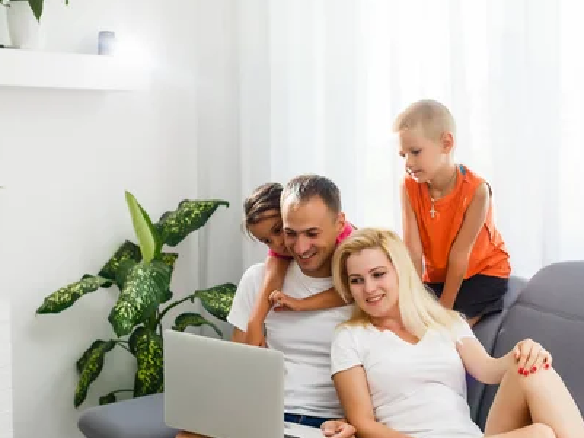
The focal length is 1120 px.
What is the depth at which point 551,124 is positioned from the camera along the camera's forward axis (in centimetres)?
313

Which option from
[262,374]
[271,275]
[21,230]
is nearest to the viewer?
[262,374]

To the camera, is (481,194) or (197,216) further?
(197,216)

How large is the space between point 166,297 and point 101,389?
494mm

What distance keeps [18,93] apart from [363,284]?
4.79ft

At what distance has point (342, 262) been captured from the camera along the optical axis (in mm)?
2789

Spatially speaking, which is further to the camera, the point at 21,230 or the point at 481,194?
the point at 21,230

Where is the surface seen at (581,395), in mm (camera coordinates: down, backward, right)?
(440, -2789, 724)

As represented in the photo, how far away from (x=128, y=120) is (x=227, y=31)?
19.5 inches

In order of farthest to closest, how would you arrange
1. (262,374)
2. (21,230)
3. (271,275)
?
1. (21,230)
2. (271,275)
3. (262,374)

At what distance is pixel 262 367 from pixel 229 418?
196 millimetres

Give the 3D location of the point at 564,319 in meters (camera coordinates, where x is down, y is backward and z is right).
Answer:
(0.26, -2.92, 0.71)

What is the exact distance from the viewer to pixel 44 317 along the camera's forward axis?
369 centimetres

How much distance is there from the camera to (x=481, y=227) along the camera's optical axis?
299cm

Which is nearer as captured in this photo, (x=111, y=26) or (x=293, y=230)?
(x=293, y=230)

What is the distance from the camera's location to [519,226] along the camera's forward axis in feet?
10.6

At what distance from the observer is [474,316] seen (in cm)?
306

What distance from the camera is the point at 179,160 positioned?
4.11m

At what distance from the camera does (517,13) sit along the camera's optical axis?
318 centimetres

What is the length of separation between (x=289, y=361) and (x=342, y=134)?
978 millimetres

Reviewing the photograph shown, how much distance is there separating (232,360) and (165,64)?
1714 mm

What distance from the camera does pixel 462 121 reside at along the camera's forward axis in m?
3.32

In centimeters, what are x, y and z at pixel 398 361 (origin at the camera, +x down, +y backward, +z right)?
(34, -269, 26)
